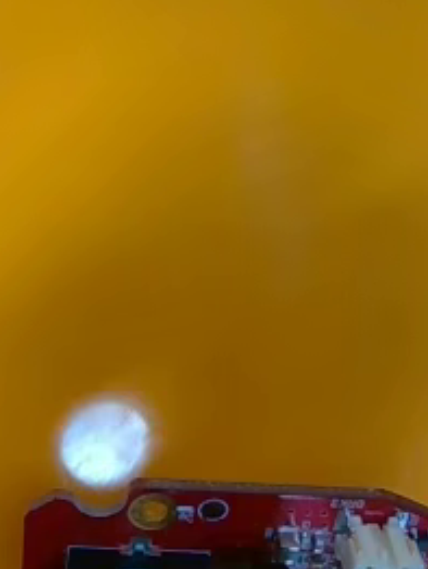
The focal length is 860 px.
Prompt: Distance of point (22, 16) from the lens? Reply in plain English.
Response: Looks like 10.4 cm.

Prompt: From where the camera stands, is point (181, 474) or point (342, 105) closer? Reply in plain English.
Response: The nearer one is point (342, 105).

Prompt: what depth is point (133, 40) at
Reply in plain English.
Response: 10.9 cm or so.

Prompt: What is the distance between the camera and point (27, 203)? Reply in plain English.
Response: Close to 11.6 cm.

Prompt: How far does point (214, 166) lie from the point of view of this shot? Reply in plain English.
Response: It's roughly 12.0 cm from the lens.

